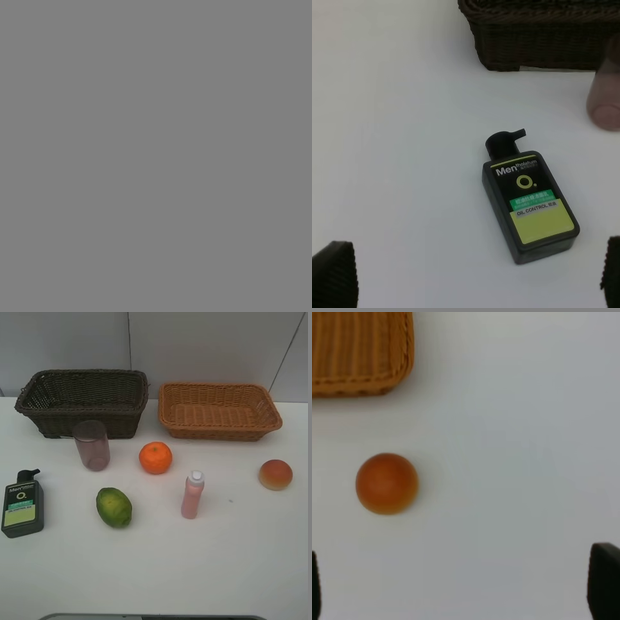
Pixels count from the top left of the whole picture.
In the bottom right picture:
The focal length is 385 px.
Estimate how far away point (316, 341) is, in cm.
49.3
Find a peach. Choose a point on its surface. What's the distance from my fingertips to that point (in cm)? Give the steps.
Where the fingertips would meet: at (454, 568), depth: about 12.0 cm
Peach: at (387, 483), depth: about 38.0 cm
Forward = object depth - fingertip depth = 38.0 - 12.0 = 26.0 cm
Right of the fingertips: about -5.5 cm
Down from the fingertips: about -1.7 cm
Total distance = sqrt(forward^2 + right^2 + down^2) = sqrt(26.0^2 + (-5.5)^2 + (-1.7)^2) = 26.6 cm
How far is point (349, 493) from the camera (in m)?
0.425
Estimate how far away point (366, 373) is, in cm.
46.9
